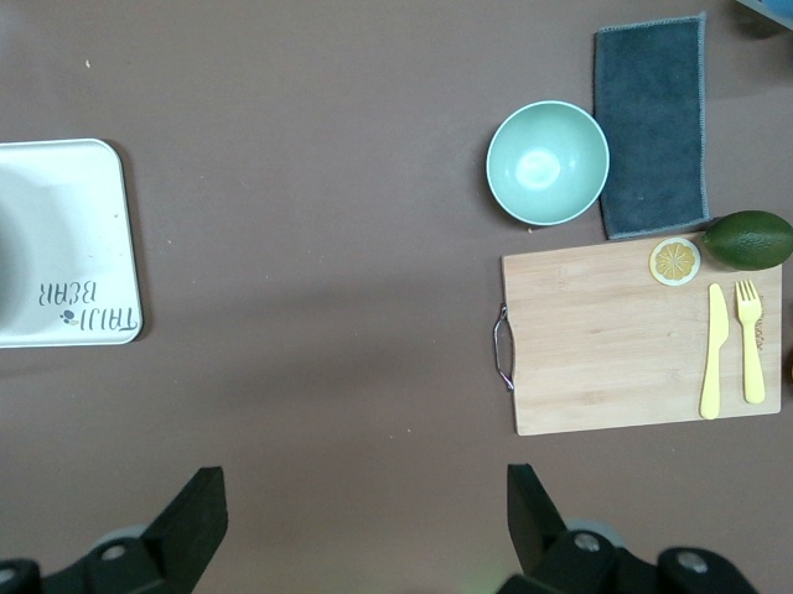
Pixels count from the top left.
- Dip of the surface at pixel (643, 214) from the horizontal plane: 5°
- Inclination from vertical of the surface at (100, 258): 90°
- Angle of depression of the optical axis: 80°
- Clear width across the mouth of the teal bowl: 0.12 metres
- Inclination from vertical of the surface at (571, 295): 90°
